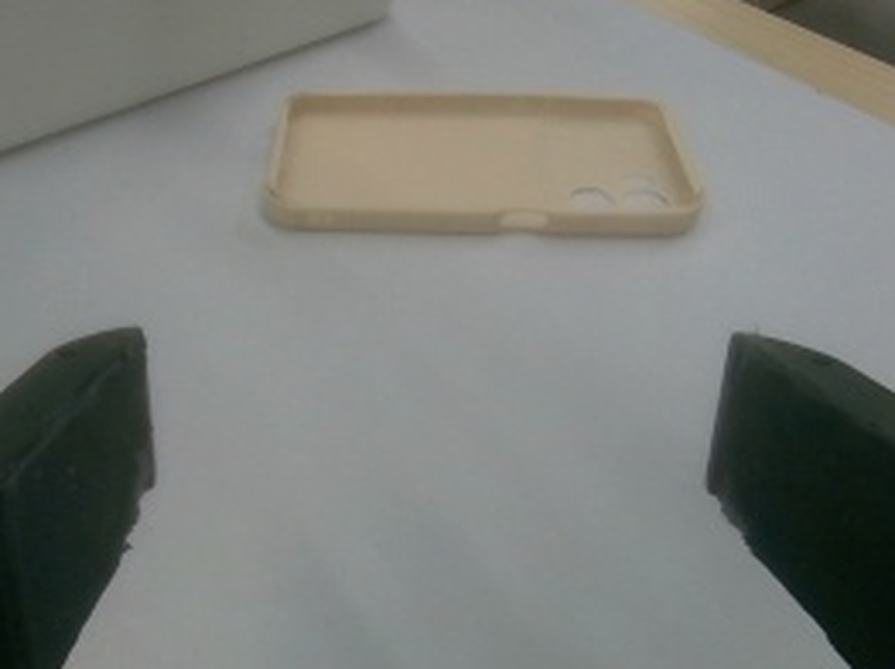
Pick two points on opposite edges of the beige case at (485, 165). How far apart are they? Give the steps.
True span: about 16.6 cm
Edge pixels: (274, 165), (691, 165)
Span in pixels = 691 - 274 = 417 px
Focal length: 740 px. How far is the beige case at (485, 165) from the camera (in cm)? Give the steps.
Distance from the camera = focal length * true span / span in pixels = 740 * 16.6 / 417 = 29.5 cm
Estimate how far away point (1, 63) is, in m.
0.284
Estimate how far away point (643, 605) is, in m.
0.185
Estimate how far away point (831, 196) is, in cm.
29.1
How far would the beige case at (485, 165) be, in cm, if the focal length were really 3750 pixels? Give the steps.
Distance from the camera = focal length * true span / span in pixels = 3750 * 16.6 / 417 = 149.3 cm
